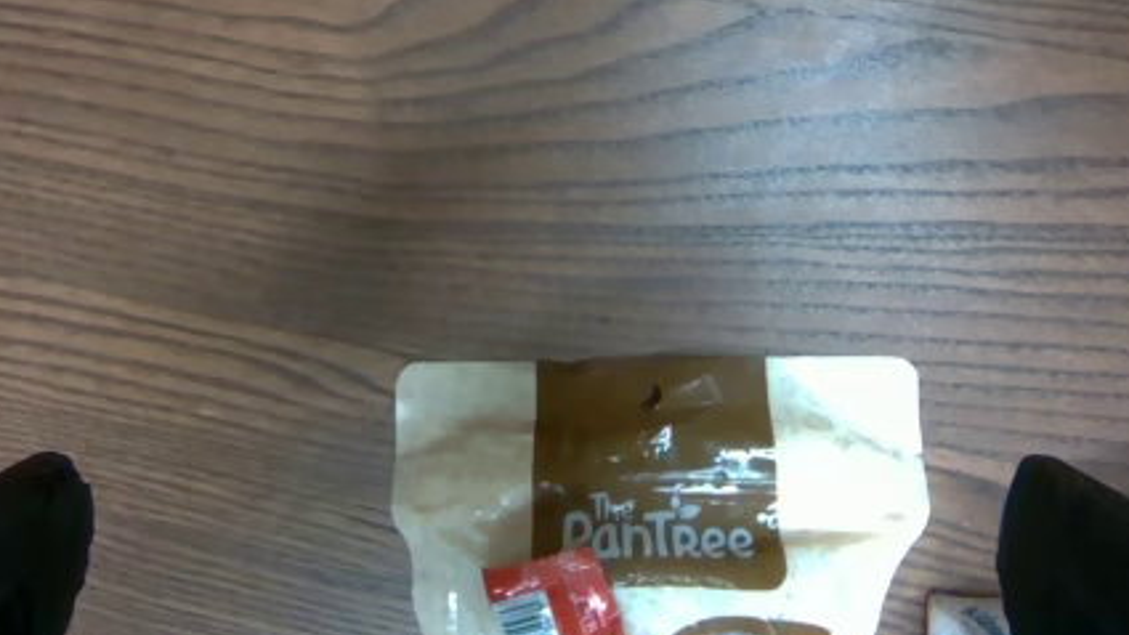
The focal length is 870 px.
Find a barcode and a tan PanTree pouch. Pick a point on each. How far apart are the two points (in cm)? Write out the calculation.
Barcode: pixel (521, 612), depth ≈ 23.8 cm
Tan PanTree pouch: pixel (723, 466), depth ≈ 24.8 cm
Gap across the image ≈ 6.9 cm
Depth gap = 24.8 − 23.8 = 1.0 cm
Total distance = √(gap across the image² + depth gap²) = √(6.9² + 1.0²) = 7.0 cm
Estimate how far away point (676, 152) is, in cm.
25.9
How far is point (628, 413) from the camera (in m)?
0.26
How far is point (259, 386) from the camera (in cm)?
27.7
